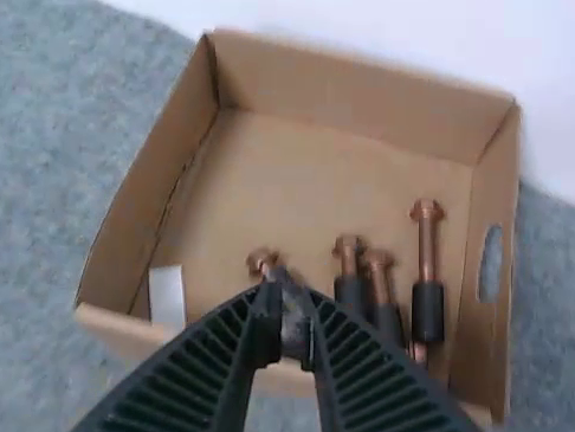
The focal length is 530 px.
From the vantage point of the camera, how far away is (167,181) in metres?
0.32

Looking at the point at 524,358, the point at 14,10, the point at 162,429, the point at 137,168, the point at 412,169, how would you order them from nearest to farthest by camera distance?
the point at 162,429 → the point at 137,168 → the point at 524,358 → the point at 412,169 → the point at 14,10

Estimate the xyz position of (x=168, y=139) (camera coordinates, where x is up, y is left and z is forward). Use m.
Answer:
(0.043, 0.066, 0.304)

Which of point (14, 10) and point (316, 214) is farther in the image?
point (14, 10)

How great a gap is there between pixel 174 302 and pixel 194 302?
11 millimetres

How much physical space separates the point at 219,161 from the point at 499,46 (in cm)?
18.1

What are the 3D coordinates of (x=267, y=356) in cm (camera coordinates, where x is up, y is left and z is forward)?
(-3.2, 0.4, 12.1)

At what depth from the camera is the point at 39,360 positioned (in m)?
0.29

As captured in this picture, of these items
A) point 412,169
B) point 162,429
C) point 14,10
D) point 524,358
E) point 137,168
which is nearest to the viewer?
point 162,429

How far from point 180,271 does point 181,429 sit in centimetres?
22.7

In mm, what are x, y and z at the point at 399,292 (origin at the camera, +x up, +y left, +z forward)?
(-45, -66, 309)

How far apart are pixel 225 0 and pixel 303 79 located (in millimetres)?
82

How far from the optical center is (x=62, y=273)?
0.31 meters

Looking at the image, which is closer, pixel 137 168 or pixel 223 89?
pixel 137 168

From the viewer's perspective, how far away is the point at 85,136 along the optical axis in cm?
35.2

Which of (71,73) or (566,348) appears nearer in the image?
(566,348)

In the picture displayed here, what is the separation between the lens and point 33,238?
1.044 feet

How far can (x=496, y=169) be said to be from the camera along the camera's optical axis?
312mm

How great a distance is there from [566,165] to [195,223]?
23.5 cm

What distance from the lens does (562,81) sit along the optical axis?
28.3 cm

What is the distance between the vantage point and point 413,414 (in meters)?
0.09

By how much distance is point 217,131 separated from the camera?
357 mm

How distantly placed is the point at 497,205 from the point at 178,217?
187mm
